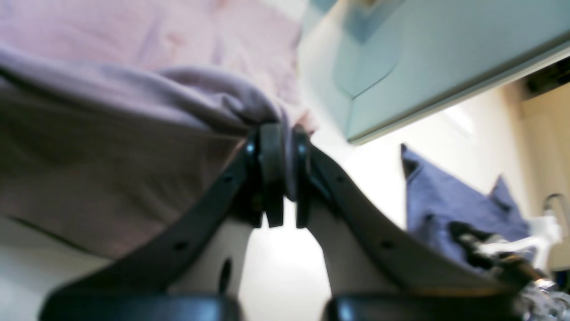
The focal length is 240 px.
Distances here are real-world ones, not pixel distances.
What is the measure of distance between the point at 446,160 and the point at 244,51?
1.753 ft

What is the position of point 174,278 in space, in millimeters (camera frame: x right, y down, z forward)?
(-22, 24, 49)

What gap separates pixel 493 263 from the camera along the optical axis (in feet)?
1.205

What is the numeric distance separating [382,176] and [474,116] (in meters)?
0.580

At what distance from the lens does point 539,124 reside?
106.9 centimetres

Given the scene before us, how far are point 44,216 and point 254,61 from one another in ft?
0.936

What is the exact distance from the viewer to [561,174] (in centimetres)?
94.8

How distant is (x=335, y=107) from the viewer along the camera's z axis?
1.409 feet

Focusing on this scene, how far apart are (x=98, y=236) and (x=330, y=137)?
0.322 meters

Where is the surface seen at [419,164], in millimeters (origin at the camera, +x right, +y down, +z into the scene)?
(278, 8, 504)

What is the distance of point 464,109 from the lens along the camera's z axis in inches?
29.71

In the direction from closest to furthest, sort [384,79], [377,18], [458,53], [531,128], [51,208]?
[51,208] < [458,53] < [384,79] < [377,18] < [531,128]

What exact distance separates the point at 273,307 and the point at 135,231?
0.176 meters

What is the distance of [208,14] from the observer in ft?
1.094

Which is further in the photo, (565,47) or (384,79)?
(384,79)

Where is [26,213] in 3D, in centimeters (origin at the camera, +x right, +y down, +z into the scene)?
(-19.8, 4.0, 18.3)

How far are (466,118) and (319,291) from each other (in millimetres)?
732

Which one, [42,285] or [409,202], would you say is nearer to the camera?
[42,285]

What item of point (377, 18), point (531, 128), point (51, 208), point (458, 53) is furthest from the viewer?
point (531, 128)

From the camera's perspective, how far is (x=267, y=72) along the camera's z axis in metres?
0.359

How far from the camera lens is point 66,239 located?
193 mm

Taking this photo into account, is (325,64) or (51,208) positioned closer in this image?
(51,208)

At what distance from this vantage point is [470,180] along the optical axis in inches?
24.79
